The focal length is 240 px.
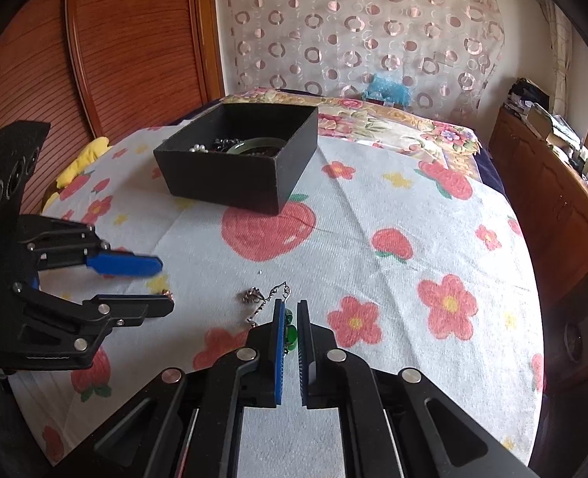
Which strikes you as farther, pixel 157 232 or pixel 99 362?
pixel 157 232

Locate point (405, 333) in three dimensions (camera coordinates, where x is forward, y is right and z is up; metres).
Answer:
(0.132, 0.071, -0.059)

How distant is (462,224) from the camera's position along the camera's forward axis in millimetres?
194

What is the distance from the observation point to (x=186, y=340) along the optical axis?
0.132m

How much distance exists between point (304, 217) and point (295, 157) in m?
0.054

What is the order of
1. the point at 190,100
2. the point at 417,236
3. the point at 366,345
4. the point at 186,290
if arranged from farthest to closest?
the point at 190,100 → the point at 417,236 → the point at 186,290 → the point at 366,345

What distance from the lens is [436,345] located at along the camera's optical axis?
125mm

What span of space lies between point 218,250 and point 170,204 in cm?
8.9

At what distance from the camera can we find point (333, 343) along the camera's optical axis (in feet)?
0.289

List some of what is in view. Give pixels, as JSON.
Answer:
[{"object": "green stones", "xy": [290, 331]}, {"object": "green bangle", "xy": [259, 144]}]

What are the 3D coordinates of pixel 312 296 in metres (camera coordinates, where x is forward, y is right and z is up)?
(0.153, 0.012, -0.037)

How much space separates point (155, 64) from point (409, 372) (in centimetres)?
127.1

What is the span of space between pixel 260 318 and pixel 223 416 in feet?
0.311

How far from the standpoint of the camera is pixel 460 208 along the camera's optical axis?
209 mm

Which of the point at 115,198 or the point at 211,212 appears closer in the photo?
the point at 211,212

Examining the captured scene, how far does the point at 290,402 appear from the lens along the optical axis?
0.358ft

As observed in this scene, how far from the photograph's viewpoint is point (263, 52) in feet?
5.287

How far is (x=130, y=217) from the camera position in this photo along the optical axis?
211 mm
